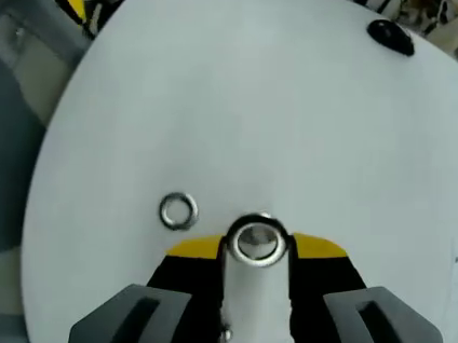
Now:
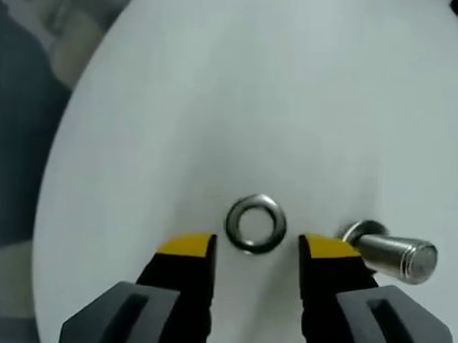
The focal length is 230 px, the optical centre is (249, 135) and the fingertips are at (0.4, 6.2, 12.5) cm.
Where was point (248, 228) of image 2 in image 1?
[171, 212]
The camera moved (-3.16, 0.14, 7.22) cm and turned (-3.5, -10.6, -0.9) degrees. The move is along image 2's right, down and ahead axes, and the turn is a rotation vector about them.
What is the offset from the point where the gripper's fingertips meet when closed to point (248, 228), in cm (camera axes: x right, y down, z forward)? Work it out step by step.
Same point in image 1: (171, 212)
Lens distortion: too large to triangulate
Depth ~ 12.8 cm
Right of the camera ~ -0.1 cm
Down from the camera ~ 5.5 cm
Offset = (right, down, depth) - fingertips = (-0.1, 5.5, 12.8) - (0.4, 6.2, 12.5) = (-0.5, -0.7, 0.3) cm
Between the fingers? yes
